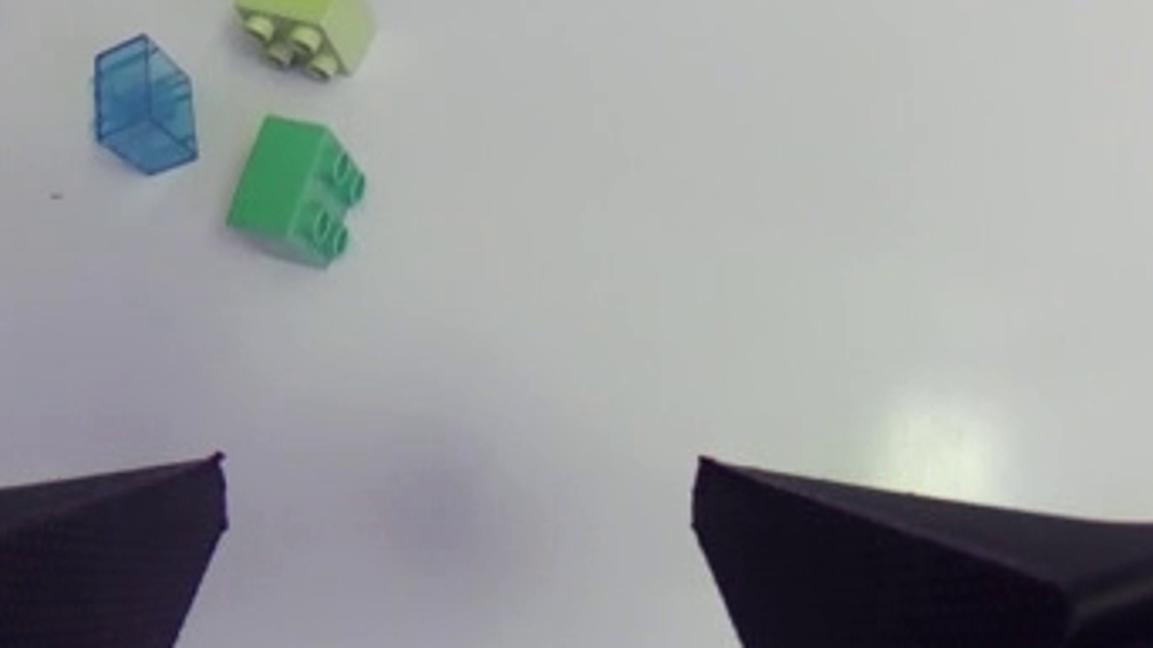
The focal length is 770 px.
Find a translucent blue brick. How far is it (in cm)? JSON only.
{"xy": [143, 86], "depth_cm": 20.4}
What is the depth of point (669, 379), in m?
0.194
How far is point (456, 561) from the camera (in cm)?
19.1
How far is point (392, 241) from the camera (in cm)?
21.3
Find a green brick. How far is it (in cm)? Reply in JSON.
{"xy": [301, 187], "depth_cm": 18.6}
